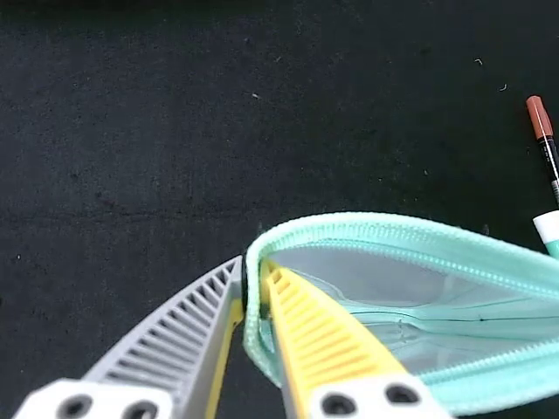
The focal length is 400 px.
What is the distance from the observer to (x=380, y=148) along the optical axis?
0.982ft

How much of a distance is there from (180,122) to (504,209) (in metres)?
0.249

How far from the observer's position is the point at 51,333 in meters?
0.286

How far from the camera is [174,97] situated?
0.310 m

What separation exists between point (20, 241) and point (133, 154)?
0.105 meters

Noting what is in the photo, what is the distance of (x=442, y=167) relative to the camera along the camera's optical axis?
0.296 metres

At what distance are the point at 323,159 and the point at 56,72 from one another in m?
0.223

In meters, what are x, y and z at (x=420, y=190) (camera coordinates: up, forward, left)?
(0.010, 0.293, -0.111)

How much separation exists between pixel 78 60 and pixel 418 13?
27.3 centimetres

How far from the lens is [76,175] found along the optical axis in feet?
0.995

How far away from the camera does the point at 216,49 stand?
0.316m

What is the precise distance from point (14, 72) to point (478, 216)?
0.375 meters

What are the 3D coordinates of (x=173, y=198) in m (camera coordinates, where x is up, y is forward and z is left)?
(0.004, 0.296, 0.072)

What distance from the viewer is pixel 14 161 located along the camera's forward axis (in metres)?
0.307

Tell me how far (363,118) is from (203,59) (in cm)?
13.4

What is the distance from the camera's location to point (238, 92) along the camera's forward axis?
30.9cm

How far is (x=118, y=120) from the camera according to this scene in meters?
0.309

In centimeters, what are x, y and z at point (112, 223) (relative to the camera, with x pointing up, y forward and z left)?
(-1.4, 29.5, 11.7)
